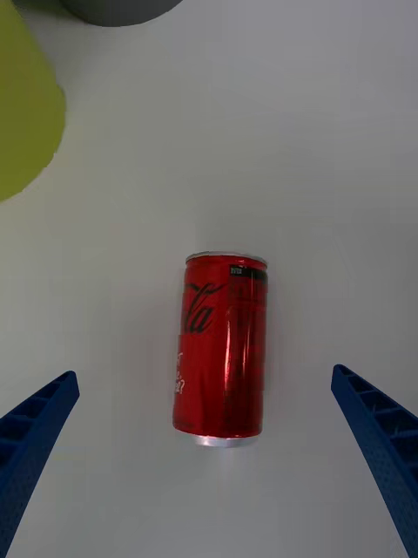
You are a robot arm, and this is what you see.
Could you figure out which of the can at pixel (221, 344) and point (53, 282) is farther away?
point (53, 282)
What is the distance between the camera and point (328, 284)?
23.0 centimetres
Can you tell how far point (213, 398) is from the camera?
18.3 centimetres
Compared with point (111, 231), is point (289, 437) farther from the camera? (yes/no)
no
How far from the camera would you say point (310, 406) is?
21.5 centimetres
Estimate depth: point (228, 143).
26.6 centimetres
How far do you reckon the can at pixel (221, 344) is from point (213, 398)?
2.9 centimetres
